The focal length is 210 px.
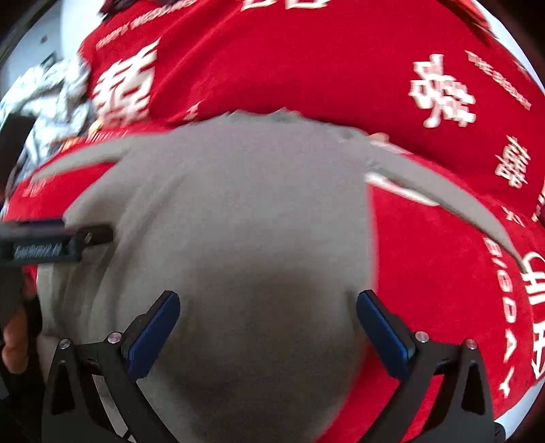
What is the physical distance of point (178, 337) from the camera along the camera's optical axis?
0.13m

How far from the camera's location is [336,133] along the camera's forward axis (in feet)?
1.13

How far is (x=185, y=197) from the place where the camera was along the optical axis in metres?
0.21

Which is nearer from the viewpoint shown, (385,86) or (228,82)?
(385,86)

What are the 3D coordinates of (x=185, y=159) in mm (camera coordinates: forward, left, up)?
(260, 112, 99)

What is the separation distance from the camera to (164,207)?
0.653ft

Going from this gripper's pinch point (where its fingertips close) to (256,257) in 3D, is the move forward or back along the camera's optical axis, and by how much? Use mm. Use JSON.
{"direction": "forward", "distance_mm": 36}

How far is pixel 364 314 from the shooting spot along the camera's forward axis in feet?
0.35

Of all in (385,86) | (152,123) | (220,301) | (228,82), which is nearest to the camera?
(220,301)

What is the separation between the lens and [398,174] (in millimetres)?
242

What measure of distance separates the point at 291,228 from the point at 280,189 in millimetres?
53

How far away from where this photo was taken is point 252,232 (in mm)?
182

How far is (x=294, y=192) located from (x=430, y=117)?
0.38 m

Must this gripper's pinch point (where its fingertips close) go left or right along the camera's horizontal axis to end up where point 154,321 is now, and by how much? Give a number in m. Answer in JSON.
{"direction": "left", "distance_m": 0.055}

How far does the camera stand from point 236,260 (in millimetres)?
164

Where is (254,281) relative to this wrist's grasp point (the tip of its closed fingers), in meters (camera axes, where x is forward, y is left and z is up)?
(0.024, 0.012, 0.001)

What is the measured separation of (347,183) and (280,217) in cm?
9.4

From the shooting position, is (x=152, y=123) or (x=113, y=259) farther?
(x=152, y=123)

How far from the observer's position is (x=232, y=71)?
367 mm

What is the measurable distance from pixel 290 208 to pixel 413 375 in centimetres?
17.1

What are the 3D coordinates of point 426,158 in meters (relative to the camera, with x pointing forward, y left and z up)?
(0.374, -0.370, 0.175)

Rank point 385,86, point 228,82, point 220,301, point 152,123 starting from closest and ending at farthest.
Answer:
point 220,301 < point 385,86 < point 228,82 < point 152,123

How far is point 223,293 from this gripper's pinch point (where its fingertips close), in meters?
0.04

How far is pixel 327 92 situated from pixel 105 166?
47.3cm

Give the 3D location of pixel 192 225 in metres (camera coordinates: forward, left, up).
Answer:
(0.185, 0.070, 0.007)

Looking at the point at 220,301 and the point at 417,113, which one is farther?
the point at 417,113

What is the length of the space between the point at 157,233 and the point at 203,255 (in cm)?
5.4
